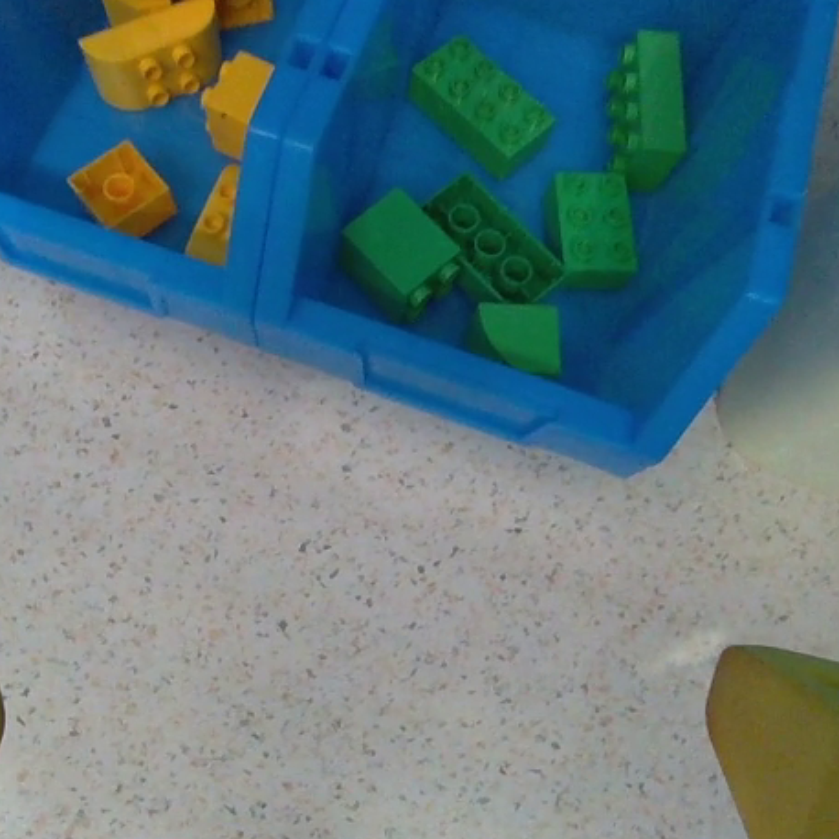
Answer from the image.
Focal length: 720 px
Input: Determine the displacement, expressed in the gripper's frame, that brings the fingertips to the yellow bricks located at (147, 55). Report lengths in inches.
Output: 3.5 to the left, then 3.0 up, then 11.1 forward
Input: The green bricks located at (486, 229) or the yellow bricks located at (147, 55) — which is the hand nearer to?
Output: green bricks
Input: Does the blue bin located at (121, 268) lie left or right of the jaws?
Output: left
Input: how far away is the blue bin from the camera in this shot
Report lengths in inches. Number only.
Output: 10.2
